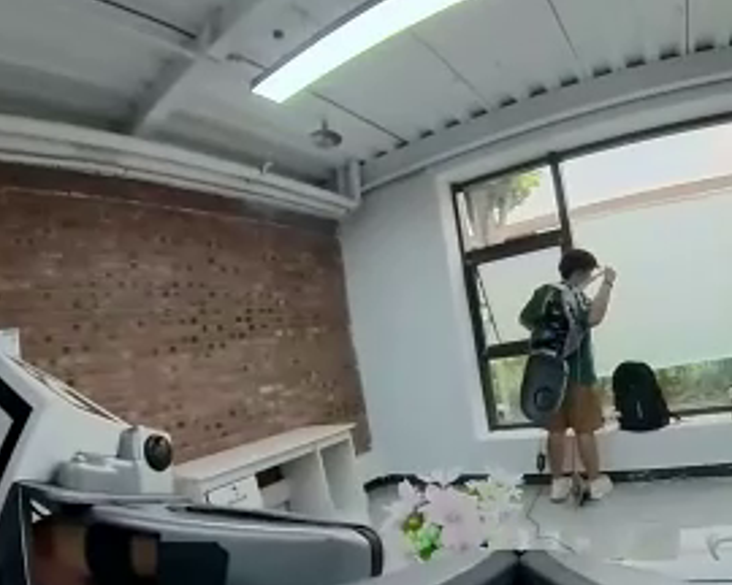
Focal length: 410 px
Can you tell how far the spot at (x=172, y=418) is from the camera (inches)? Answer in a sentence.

The spot at (x=172, y=418) is at a depth of 108.1 inches.

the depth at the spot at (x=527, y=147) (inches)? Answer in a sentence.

From the lens, the spot at (x=527, y=147) is about 119.4 inches away.

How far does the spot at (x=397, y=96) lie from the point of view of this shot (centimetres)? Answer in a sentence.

Looking through the camera, the spot at (x=397, y=96) is about 294.5 centimetres away.

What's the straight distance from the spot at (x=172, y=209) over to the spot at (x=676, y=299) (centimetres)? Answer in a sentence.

The straight-line distance between the spot at (x=172, y=209) and the spot at (x=676, y=299) is 369.5 centimetres.

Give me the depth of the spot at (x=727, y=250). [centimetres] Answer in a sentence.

The spot at (x=727, y=250) appears at a camera distance of 213.8 centimetres.

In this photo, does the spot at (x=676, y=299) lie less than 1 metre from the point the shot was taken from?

no

